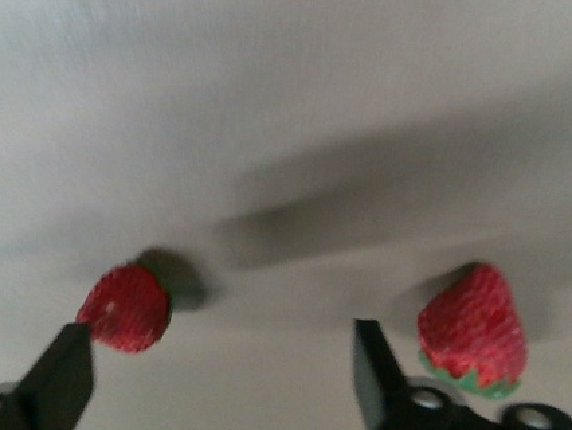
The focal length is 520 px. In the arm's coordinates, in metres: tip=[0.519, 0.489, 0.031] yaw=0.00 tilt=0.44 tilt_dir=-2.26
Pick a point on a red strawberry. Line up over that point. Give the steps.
Red strawberry: at (473, 340)
Going straight down, the gripper lands at: (253, 269)
Gap right in the image: about 0.075 m
Gap up in the image: about 0.004 m
Image right, in the arm's axes = (cos(yaw), sin(yaw)) = (cos(0.00), sin(0.00)) = (1.000, 0.000)
Image up, in the arm's axes = (-sin(yaw), cos(yaw)) = (0.000, 1.000)
Move = gap right * image right + gap up * image up = 0.075 * (1.000, 0.000) + 0.004 * (0.000, 1.000) = (0.075, 0.004) m
Target = tip + move = (0.519, 0.489) + (0.075, 0.004) = (0.594, 0.493) m
Distance to move = sqrt(0.075^2 + 0.004^2) = 0.075 m
Lined up before the move (within 0.02 m)? 0.075 >= 0.02, so no
